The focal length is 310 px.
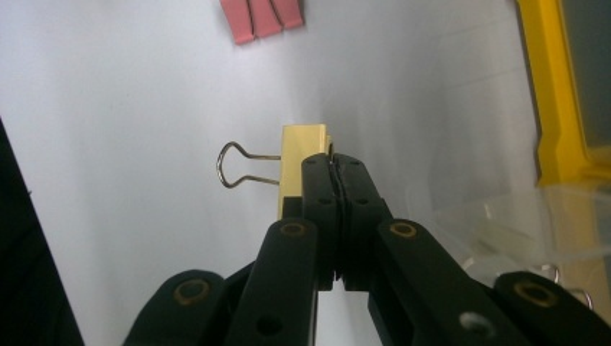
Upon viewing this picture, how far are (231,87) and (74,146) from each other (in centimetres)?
10.8

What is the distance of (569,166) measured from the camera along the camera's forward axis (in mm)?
171

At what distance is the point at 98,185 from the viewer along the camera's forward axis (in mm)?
202

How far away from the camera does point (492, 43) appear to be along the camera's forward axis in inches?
7.41

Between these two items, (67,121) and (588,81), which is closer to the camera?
(588,81)

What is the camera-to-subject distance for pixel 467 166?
198 millimetres

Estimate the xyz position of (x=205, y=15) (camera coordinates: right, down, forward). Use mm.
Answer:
(-60, -95, 188)

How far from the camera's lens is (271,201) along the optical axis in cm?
20.2

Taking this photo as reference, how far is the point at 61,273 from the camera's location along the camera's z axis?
20.9 cm

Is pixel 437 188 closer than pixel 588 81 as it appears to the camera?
No

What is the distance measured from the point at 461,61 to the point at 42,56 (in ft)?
0.845

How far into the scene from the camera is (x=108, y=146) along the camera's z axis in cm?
19.8

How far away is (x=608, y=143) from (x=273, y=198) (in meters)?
0.179

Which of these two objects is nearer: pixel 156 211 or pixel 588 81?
pixel 588 81

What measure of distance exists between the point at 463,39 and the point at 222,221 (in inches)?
7.38

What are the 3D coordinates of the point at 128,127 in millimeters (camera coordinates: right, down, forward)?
(-111, -29, 197)

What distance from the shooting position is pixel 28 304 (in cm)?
28.3

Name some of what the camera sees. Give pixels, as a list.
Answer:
- pulled-out clear drawer (519, 222)
